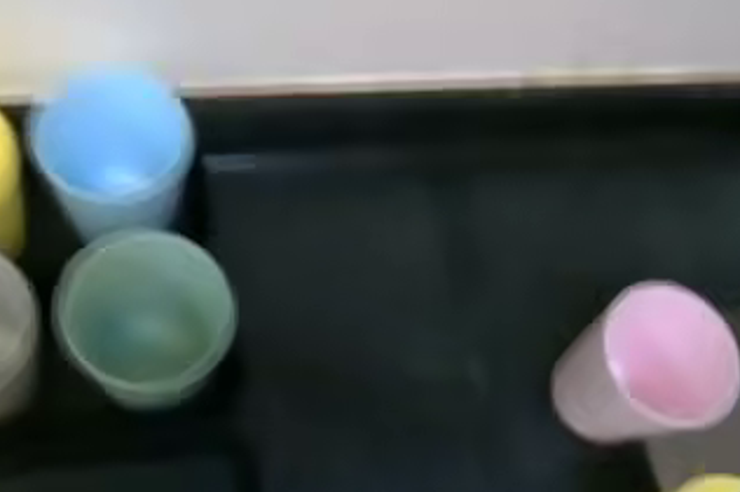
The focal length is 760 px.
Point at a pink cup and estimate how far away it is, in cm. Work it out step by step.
Pixel: (649, 366)
Opposite edges: (632, 286), (655, 434)
Apparent span = √((655 − 632)² + (434 − 286)²) = 150 px
Actual span ≈ 7.5 cm
Depth = focal length × actual span ÷ apparent span = 760 × 7.5 ÷ 150 = 38.0 cm
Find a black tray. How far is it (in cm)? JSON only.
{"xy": [125, 486], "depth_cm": 38.5}
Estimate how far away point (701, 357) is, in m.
0.399
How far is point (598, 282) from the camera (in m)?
0.486
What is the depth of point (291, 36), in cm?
39.2
